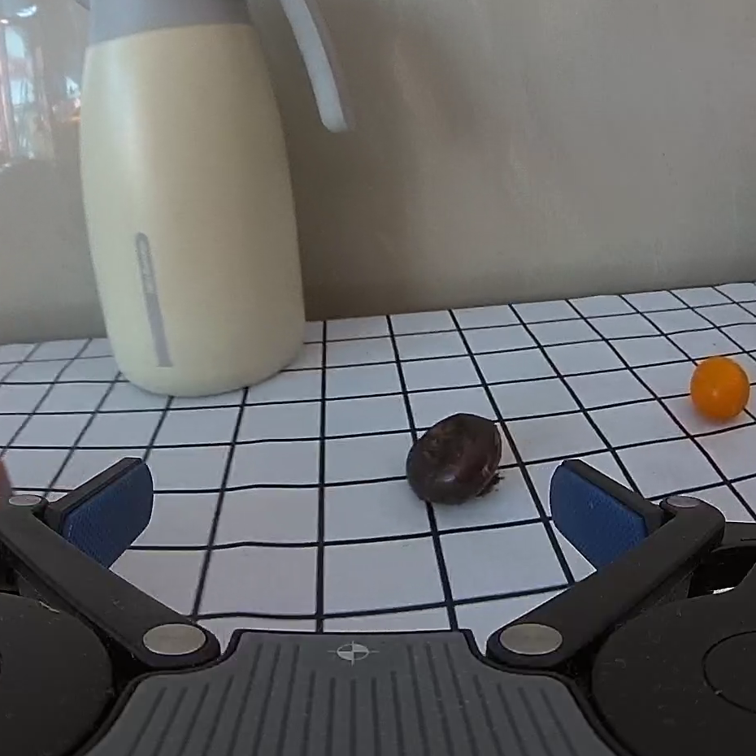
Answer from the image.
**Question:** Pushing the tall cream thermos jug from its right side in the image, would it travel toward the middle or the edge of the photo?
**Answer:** The edge.

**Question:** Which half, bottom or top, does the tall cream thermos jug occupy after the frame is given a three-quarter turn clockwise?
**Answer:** Bottom.

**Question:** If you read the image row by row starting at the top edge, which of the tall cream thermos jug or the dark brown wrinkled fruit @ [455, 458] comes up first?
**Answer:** The tall cream thermos jug.

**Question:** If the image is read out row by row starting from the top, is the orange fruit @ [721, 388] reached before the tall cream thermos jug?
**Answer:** No.

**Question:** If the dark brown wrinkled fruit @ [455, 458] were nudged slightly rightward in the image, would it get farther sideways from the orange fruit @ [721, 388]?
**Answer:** No.

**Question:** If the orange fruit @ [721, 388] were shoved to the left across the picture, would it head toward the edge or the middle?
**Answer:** The middle.

